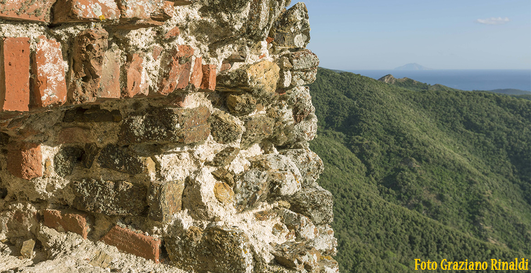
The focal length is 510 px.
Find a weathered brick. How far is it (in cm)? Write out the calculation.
Position in the image: (166, 126)
Edge pixels: (121, 130), (208, 123)
Size in the image = sqrt((208 - 121)^2 + (130 - 123)^2) = 87 px
Real size: about 21.0 cm
Depth = focal length * real size / size in the image = 510 * 21.0 / 87 = 123.1 cm
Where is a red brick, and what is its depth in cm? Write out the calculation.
Position in the image: (48, 74)
Edge pixels: (45, 37), (50, 104)
Size in the image = sqrt((50 - 45)^2 + (104 - 37)^2) = 67 px
Real size: about 12.7 cm
Depth = focal length * real size / size in the image = 510 * 12.7 / 67 = 96.7 cm
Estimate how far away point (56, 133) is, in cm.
122.9
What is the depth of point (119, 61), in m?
1.075
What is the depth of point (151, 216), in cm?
125.5
